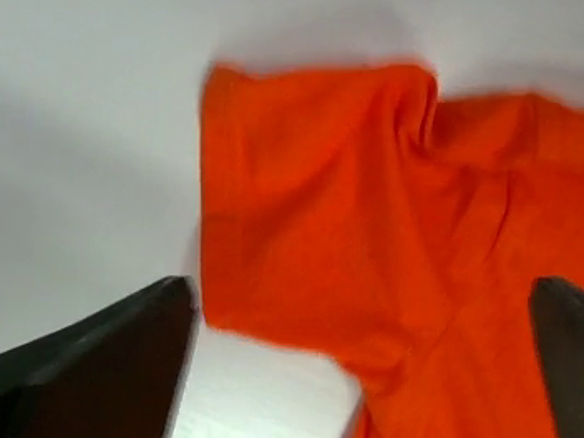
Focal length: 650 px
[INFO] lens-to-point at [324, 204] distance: 11.9 in
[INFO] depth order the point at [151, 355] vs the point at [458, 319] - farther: The point at [458, 319]
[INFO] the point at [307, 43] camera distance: 11.7 in
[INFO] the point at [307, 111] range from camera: 11.3 in
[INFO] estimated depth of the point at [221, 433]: 12.5 in
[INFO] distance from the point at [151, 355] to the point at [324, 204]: 6.8 in
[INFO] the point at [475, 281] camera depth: 12.4 in
